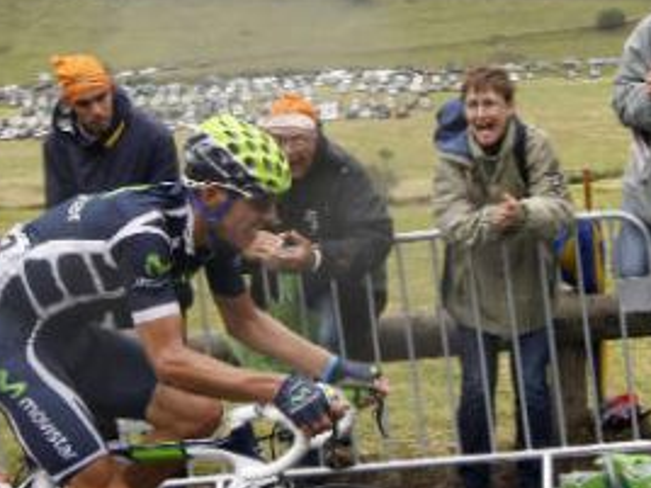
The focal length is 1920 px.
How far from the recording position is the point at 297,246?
22.0 feet

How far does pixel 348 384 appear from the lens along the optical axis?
16.4 feet

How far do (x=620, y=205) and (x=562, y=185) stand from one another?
520mm

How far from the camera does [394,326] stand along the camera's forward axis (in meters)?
7.63

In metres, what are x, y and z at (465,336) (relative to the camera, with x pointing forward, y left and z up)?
(7.25, -0.53, -0.35)

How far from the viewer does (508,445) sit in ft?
24.7

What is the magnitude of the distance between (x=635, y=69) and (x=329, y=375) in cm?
274

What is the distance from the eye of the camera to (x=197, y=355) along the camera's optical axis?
4.95 meters

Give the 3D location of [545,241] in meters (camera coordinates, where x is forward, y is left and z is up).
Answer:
(7.12, -0.81, 0.01)

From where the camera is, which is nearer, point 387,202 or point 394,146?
point 387,202

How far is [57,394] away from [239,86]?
6162mm

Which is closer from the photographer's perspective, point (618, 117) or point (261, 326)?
point (261, 326)

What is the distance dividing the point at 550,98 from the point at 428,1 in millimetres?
3043

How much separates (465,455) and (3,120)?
13.3 ft

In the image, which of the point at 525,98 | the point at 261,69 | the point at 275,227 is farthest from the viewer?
the point at 261,69

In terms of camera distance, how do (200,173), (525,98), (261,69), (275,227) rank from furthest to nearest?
(261,69), (525,98), (275,227), (200,173)

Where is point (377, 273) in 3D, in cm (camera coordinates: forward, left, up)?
(728, -20, -11)

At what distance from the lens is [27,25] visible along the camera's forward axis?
11316 mm

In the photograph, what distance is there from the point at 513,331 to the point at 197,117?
3.77 m

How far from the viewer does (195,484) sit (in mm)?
7354

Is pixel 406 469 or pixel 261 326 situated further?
pixel 406 469

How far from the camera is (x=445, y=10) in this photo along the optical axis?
11903mm

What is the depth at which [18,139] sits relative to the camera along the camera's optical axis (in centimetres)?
987
